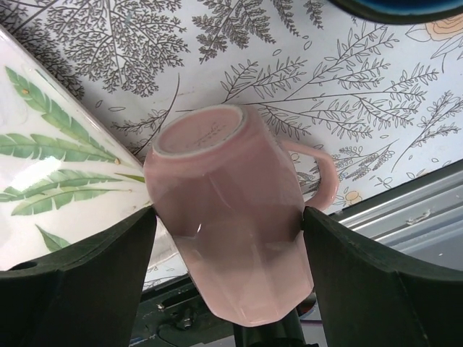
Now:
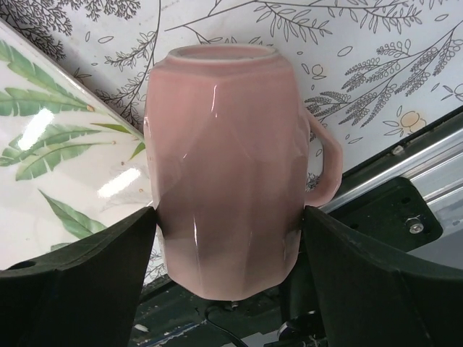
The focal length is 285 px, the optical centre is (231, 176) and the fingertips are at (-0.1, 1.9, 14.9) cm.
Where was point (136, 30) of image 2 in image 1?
[149, 106]
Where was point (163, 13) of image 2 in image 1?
[178, 98]
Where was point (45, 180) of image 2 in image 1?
[47, 217]
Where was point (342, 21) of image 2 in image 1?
[320, 127]
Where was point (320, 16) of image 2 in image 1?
[305, 122]
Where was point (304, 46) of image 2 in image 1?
[288, 140]
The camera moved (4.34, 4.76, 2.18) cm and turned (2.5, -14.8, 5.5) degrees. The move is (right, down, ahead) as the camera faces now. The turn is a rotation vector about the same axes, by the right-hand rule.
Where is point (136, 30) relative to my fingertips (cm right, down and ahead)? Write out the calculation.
Match in image 1: (149, 106)
Lens distortion: small
Corrected for the turn = (149, 106) rotated by (-2.5, 14.8, -5.5) degrees = (220, 126)
Disparity in y = 126 - 30 = 96 px
Pixels from centre = 126 - 176 = -50 px
Depth = (focal length × move down - pixels from centre × move ahead) / disparity = (285 × 4.76 - (-50) × 2.18) / 96 = (1356.6 - (-109)) / 96 = 1465.6 / 96 = 15.3 cm
Right of the camera ≈ -5.2 cm
Down from the camera ≈ -8.0 cm
From the fingertips = (right, down, depth) - fingertips = (-5.2, -8.0, 15.3) - (-0.1, 1.9, 14.9) = (-5.1, -9.9, 0.4) cm
Between the fingers? no
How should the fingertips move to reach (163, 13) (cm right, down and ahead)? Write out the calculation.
Match in image 1: (178, 98)
Lens distortion: small
Corrected for the turn = (178, 98) rotated by (-2.5, 14.8, -5.5) degrees = (246, 114)
Disparity in y = 114 - 13 = 101 px
Pixels from centre = 114 - 176 = -62 px
Depth = (focal length × move down - pixels from centre × move ahead) / disparity = (285 × 4.76 - (-62) × 2.18) / 101 = (1356.6 - (-135.16)) / 101 = 1491.76 / 101 = 14.8 cm
Right of the camera = (x - centre x) × depth / focal length = (163 - 231) × 14.8 / 285 = -3.5 cm
Down from the camera = (y - centre y) × depth / focal length = (13 - 176) × 14.8 / 285 = -8.5 cm
From the fingertips = (right, down, depth) - fingertips = (-3.5, -8.5, 14.8) - (-0.1, 1.9, 14.9) = (-3.4, -10.4, -0.1) cm
Between the fingers? no
